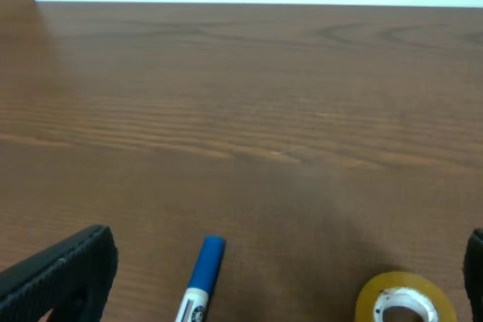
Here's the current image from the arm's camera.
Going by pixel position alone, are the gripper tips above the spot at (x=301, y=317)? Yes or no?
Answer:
yes
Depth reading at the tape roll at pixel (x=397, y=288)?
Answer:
8.6 inches
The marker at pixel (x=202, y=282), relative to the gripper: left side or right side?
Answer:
left
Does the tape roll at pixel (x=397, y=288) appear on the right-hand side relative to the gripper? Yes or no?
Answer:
yes
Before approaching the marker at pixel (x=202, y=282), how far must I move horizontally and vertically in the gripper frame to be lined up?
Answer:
left: 2.0 inches, then down: 4.8 inches
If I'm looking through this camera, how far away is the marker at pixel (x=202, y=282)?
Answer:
9.1 inches
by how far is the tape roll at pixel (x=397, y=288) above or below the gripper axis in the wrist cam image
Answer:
down: 4.5 inches
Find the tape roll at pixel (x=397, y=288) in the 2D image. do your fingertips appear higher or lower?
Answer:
higher
